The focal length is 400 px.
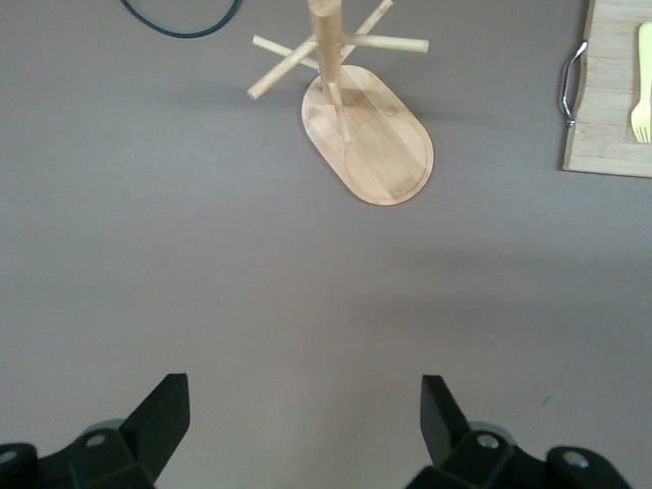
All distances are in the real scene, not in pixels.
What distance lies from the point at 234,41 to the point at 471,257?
18.66 inches

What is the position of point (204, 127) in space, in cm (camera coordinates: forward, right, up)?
(58.6, -18.6, 18.1)

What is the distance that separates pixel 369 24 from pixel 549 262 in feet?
1.41

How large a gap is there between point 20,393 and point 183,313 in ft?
1.02

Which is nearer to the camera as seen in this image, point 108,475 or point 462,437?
point 108,475

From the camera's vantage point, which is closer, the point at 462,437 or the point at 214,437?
the point at 462,437

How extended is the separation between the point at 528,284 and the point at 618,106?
280mm

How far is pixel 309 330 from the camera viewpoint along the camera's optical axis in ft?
2.04

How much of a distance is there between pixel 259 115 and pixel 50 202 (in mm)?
352

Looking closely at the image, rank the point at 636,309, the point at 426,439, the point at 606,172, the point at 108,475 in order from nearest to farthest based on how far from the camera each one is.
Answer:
1. the point at 108,475
2. the point at 426,439
3. the point at 606,172
4. the point at 636,309

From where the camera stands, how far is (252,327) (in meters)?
0.62

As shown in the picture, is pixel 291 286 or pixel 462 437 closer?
pixel 462 437

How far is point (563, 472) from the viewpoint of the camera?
0.09m

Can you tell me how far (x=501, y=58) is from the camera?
1.847ft

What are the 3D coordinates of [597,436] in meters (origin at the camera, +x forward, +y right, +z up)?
(0.629, 0.431, -0.301)

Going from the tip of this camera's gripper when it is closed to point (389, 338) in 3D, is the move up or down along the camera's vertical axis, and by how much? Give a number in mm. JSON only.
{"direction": "down", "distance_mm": 78}

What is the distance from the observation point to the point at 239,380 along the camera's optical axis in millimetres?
634

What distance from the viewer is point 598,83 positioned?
54.7 cm

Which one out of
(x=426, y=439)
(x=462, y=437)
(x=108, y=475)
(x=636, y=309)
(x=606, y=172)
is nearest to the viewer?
(x=108, y=475)

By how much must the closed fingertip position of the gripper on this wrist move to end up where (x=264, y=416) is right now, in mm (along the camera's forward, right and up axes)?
(476, -95, -210)

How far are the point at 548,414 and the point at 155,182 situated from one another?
2.351ft

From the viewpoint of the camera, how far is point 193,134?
58.8 centimetres

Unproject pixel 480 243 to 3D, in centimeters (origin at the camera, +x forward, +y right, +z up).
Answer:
(59.7, 22.9, 0.8)

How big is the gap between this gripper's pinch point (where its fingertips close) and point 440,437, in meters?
0.06

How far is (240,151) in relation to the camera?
1.934ft

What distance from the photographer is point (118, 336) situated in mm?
630

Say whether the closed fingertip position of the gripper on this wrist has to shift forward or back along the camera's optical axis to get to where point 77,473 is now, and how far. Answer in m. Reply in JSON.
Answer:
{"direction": "back", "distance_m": 0.071}
